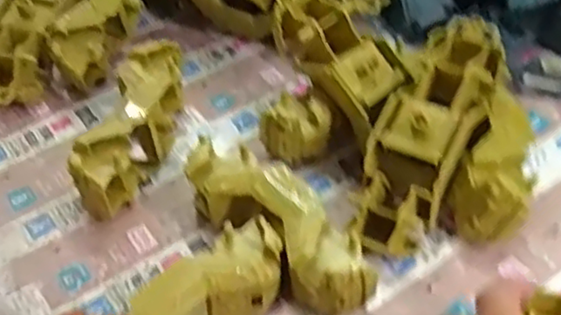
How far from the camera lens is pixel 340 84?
0.506 meters

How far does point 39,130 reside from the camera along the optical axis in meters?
0.599

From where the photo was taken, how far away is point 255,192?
0.460 metres

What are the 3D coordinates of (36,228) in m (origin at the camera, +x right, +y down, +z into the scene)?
(-0.186, 0.054, 0.514)

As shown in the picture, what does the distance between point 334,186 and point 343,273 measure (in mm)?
133

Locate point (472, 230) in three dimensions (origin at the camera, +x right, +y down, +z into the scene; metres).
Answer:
(0.133, 0.051, 0.469)

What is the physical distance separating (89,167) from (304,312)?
190mm

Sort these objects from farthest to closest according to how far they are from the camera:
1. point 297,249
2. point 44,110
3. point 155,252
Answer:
point 44,110
point 155,252
point 297,249

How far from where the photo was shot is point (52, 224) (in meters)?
0.515

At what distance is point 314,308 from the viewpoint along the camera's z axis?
43.9 centimetres

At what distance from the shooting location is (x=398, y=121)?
481mm

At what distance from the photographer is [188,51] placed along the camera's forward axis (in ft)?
2.216

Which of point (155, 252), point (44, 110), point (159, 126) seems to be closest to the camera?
point (155, 252)

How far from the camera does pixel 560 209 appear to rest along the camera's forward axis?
1.655ft

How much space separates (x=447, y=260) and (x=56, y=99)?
0.377 metres

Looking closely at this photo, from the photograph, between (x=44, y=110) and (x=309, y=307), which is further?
(x=44, y=110)

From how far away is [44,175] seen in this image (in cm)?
54.8

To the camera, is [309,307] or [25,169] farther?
[25,169]

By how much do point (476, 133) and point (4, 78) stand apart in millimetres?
401

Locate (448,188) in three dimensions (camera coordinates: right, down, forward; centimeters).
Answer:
(11.8, 2.2, 48.0)

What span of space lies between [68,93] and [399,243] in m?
0.354

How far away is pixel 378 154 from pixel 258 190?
3.62 inches

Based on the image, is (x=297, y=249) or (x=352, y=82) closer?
(x=297, y=249)
